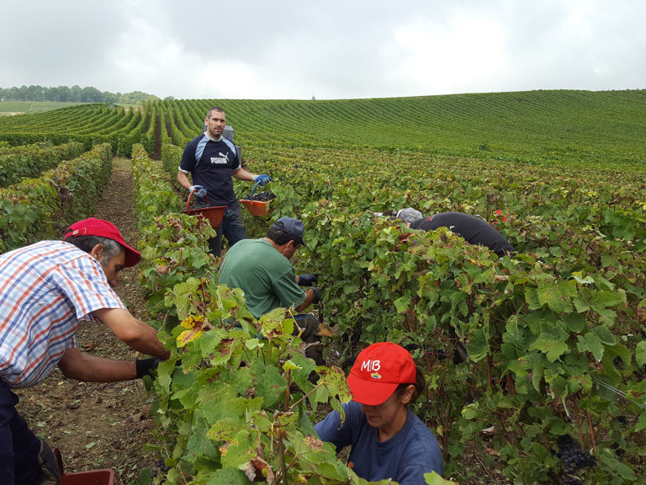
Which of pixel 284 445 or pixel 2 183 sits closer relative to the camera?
pixel 284 445

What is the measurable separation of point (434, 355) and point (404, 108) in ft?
232

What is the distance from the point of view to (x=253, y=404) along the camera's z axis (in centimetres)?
123

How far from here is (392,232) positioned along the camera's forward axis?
3.32 meters

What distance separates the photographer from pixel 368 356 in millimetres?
1990

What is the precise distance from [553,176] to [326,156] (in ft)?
25.5

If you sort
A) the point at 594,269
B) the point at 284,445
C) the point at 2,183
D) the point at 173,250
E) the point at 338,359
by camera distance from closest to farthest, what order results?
the point at 284,445 → the point at 594,269 → the point at 173,250 → the point at 338,359 → the point at 2,183

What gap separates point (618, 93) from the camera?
250ft

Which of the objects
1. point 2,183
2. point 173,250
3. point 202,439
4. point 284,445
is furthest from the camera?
point 2,183

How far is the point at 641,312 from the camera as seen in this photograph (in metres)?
2.63

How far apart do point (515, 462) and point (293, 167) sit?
8.46 metres

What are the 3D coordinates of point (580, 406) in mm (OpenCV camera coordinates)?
(1132, 718, 1890)

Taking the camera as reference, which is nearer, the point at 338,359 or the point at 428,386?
the point at 428,386

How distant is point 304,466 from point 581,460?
1.91 metres

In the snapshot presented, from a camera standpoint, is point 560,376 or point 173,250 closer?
point 560,376

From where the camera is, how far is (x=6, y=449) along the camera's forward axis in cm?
198

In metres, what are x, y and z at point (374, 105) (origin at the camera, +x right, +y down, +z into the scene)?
(8.66, -22.93, 72.08)

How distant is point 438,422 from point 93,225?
2508 mm

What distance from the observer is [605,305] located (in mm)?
1876

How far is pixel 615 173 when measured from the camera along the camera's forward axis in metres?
15.9

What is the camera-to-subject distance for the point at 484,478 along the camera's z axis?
3.01m

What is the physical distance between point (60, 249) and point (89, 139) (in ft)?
119

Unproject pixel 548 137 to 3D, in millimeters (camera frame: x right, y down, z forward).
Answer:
(23106, -10767, 44205)
